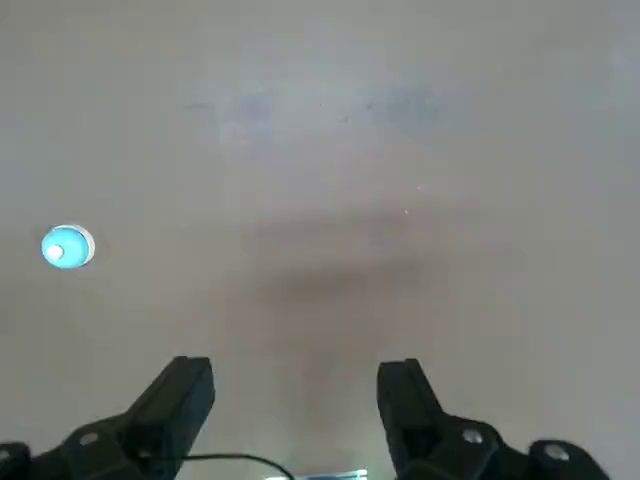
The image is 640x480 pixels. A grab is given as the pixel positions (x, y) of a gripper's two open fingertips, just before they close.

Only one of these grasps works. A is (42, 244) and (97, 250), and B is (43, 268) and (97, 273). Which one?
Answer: A

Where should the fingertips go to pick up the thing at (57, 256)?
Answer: [[56, 219], [84, 271]]

